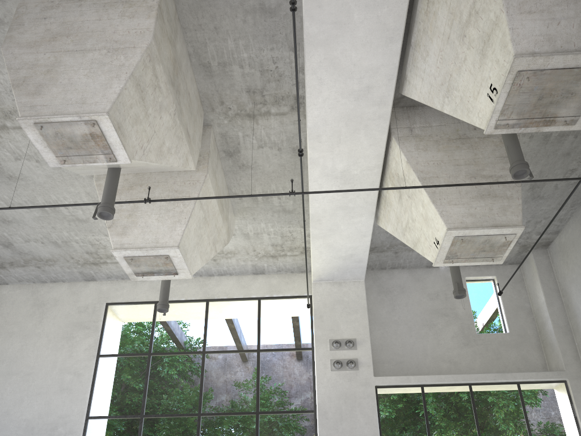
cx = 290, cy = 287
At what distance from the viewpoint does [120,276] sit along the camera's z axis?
573 inches

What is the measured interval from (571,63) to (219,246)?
6918 mm

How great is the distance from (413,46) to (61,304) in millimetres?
11776

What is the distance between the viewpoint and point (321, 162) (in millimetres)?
9342

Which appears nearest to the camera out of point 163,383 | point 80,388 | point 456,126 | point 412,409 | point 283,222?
point 456,126

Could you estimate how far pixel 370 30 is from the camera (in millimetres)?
6987

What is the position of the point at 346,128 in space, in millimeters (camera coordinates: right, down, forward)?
(965, -2739, 8601)

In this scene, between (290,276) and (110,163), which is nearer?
(110,163)

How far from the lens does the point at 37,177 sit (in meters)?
10.7

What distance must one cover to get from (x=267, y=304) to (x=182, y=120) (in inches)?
869

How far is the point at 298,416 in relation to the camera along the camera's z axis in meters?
28.5

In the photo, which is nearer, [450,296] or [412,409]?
[450,296]

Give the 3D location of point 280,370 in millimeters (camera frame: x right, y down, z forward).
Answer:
(-678, 5395, 32169)

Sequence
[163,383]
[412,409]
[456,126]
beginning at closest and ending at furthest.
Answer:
[456,126], [163,383], [412,409]

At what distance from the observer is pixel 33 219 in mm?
12038

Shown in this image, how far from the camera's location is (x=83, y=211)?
38.7ft

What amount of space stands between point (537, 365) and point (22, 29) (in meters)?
12.9

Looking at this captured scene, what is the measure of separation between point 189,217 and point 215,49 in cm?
274

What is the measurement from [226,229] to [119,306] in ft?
61.3

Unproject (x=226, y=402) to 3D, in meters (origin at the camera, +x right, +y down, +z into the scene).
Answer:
(-3.82, 6.85, 29.57)

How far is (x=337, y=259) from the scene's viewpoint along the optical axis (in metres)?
12.4

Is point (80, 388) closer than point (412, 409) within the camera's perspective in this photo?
Yes

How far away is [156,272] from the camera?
8.84 m
